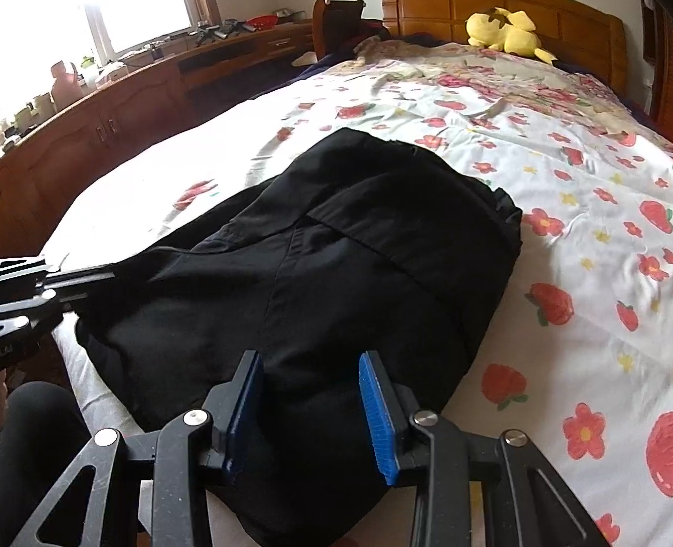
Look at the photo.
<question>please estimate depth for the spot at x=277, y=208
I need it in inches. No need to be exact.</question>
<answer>7 inches</answer>
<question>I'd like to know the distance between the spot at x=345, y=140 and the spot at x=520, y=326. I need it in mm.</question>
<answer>185 millimetres</answer>
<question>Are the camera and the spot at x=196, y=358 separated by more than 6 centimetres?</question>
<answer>yep</answer>
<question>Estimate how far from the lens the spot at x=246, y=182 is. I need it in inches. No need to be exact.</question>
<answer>15 inches</answer>
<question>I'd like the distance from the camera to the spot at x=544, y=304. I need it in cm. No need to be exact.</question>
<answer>21 centimetres</answer>
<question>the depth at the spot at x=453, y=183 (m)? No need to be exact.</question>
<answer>0.19 metres</answer>
